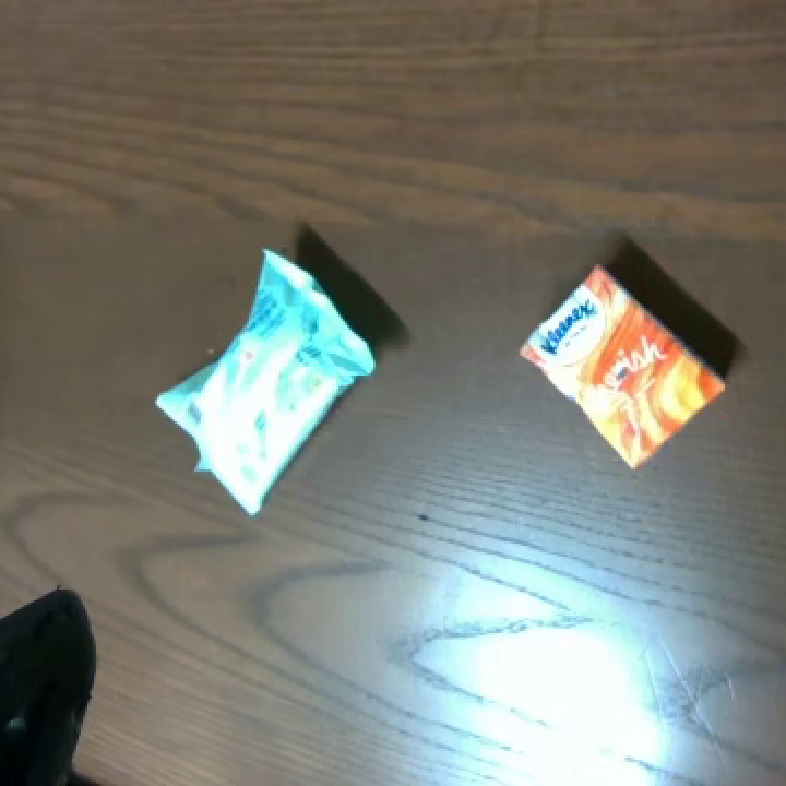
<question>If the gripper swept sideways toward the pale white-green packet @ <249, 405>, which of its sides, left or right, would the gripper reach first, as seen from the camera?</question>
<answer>Right.</answer>
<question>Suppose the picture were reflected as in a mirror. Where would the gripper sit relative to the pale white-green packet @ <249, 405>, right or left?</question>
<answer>Left.</answer>
